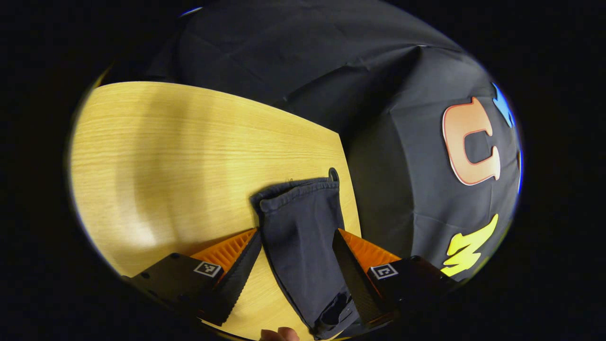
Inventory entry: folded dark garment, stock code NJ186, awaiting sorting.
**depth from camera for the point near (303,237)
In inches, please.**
7.4 inches

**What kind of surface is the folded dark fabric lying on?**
It is lying on a light wooden tabletop.

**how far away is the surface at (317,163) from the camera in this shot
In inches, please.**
11.7 inches

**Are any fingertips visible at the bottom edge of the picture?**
Yes, some fingertips can be seen at the bottom edge.

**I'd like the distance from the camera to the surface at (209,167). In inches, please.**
4.9 inches

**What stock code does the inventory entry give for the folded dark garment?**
The stock code given is NJ186.

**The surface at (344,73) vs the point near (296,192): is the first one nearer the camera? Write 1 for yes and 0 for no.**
0

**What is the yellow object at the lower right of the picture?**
It is a yellow cutout that looks like a letter M.

